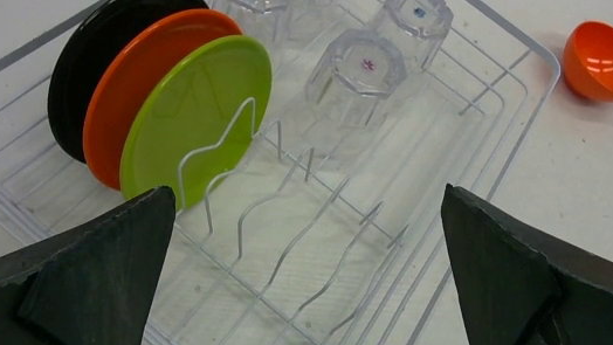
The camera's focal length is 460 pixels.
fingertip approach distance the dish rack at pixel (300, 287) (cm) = 8
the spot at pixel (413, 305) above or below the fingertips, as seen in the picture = below
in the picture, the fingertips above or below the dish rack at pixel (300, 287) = above
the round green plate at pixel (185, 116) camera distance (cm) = 31
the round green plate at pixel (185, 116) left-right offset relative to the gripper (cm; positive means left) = 9
